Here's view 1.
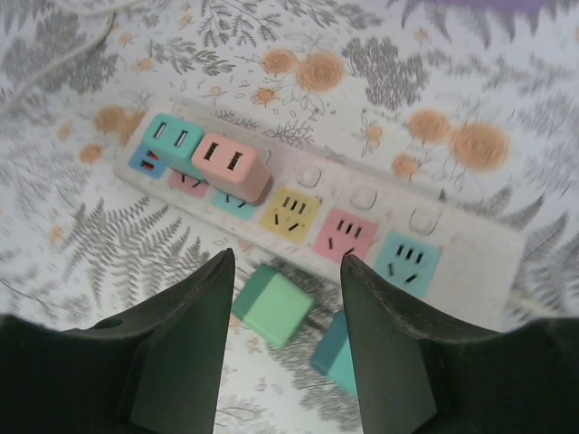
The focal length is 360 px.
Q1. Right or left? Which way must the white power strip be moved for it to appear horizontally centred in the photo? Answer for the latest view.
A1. Left

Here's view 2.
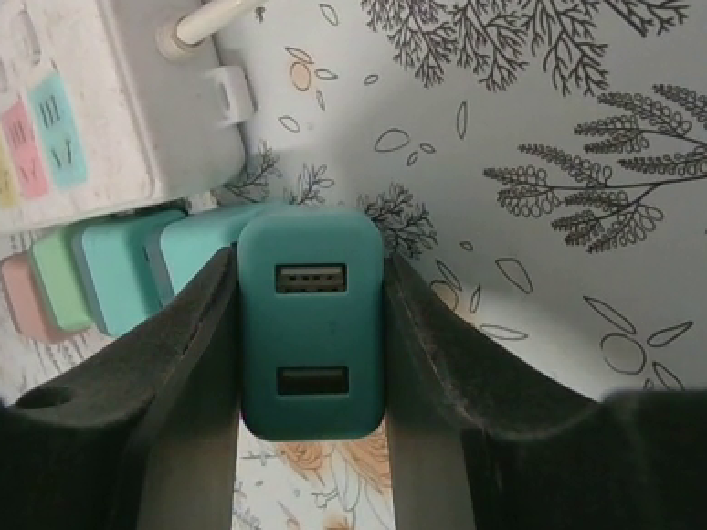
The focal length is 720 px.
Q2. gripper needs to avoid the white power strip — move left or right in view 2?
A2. Right

